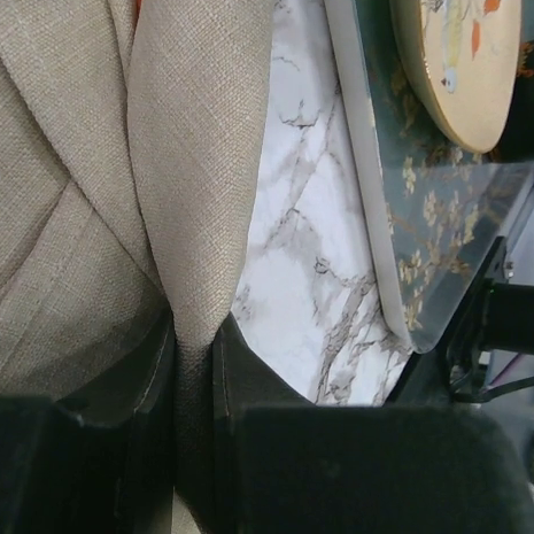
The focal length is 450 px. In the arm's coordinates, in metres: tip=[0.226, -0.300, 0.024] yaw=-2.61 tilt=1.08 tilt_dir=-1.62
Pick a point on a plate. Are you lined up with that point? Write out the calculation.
Plate: at (458, 31)
Spot straight below the gripper: (175, 316)
Error right in the picture ~ 0.228 m
Error up in the picture ~ 0.165 m
Picture right, in the arm's axes = (cos(yaw), sin(yaw)) = (cos(-2.61), sin(-2.61)) = (-0.862, -0.507)
Picture up, in the arm's axes = (-sin(yaw), cos(yaw)) = (0.507, -0.862)
Move = error right * picture right + error up * picture up = 0.228 * (-0.862, -0.507) + 0.165 * (0.507, -0.862) = (-0.113, -0.258) m
Target = tip + move = (0.226, -0.300) + (-0.113, -0.258) = (0.113, -0.558) m
Distance to move = sqrt((-0.113)**2 + (-0.258)**2) = 0.282 m
Lined up (within 0.02 m)? 0.282 >= 0.02, so no
